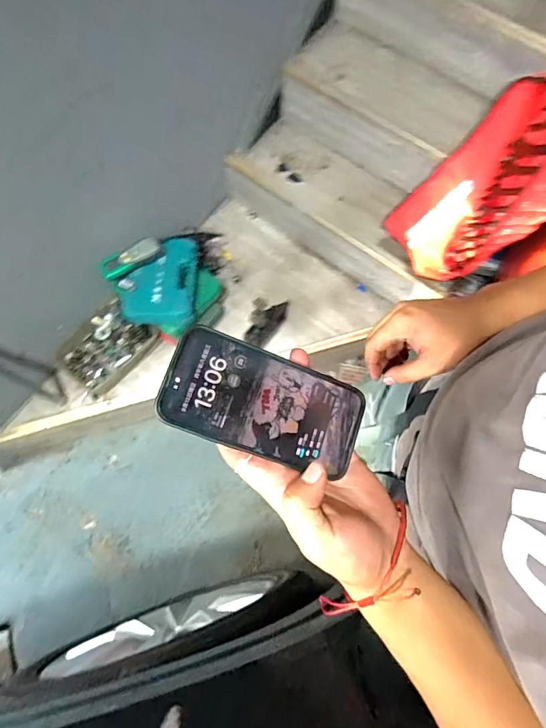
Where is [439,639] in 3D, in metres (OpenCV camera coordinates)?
(0.113, 0.186, 0.282)

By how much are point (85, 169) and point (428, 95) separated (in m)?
1.011

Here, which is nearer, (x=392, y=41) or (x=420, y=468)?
(x=420, y=468)

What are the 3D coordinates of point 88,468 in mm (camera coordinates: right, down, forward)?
(-590, 336, 1337)

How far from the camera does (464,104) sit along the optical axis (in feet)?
3.807

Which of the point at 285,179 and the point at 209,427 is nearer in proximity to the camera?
the point at 209,427

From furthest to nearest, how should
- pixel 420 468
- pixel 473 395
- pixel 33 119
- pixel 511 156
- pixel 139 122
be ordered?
pixel 139 122 → pixel 33 119 → pixel 511 156 → pixel 420 468 → pixel 473 395

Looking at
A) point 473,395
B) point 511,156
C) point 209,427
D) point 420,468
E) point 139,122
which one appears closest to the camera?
point 209,427

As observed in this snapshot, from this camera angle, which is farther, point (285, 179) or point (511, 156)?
point (285, 179)

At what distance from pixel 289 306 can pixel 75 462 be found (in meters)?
0.852

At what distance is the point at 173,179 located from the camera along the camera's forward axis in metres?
1.384

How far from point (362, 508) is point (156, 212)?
1378 mm

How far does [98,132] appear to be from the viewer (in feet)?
3.851

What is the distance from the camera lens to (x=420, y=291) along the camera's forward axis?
3.930 feet

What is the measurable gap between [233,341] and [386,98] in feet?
4.069

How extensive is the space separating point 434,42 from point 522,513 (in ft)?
4.626

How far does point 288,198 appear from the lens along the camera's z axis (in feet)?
4.202

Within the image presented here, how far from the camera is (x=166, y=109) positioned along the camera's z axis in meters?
1.203

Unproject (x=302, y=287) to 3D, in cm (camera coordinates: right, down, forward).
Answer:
(9.9, -25.2, 137.8)

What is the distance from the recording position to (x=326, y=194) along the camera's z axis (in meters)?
1.294

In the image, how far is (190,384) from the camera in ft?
0.937

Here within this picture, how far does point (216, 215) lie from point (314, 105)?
470 millimetres

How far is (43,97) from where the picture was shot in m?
1.050
